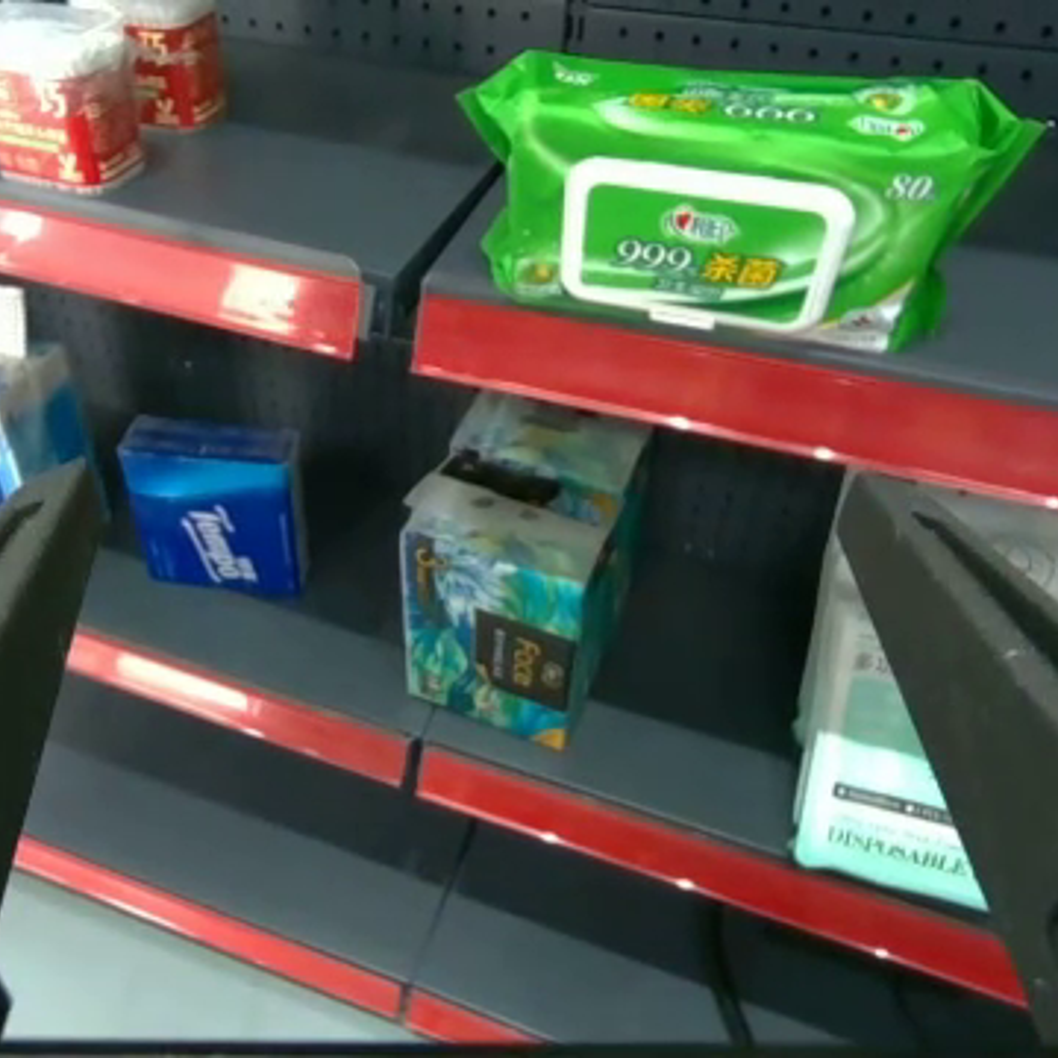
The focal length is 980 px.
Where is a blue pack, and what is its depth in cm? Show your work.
Position in the image: (207, 506)
Endpoints: (128, 498), (301, 515)
Size in the image = sqrt((301 - 128)^2 + (515 - 498)^2) = 174 px
Real size: about 14.9 cm
Depth = focal length * real size / size in the image = 980 * 14.9 / 174 = 83.9 cm
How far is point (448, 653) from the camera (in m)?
0.72
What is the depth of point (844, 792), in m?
0.66
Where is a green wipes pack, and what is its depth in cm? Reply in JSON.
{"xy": [745, 192], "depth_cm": 38.4}
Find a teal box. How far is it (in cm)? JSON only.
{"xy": [515, 574], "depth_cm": 63.6}
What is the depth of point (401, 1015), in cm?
101.1
